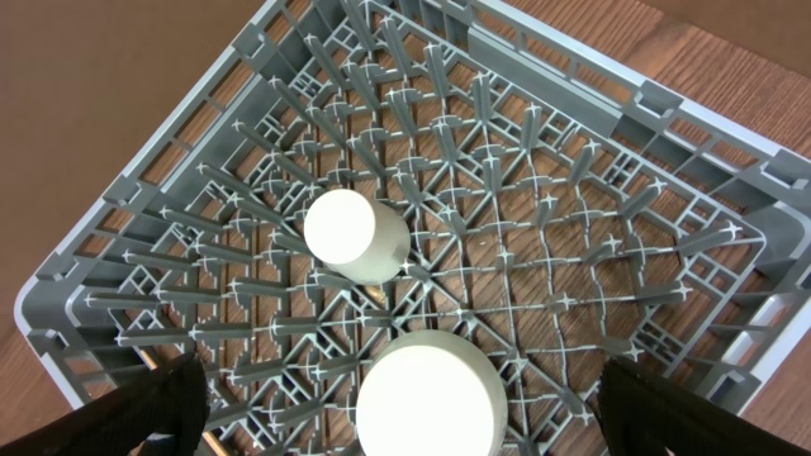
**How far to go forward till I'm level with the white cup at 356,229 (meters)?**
0.204 m

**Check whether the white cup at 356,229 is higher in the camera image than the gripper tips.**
yes

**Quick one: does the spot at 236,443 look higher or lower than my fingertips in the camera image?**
lower

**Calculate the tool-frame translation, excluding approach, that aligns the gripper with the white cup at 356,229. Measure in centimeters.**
left: 3.5 cm, then down: 5.7 cm

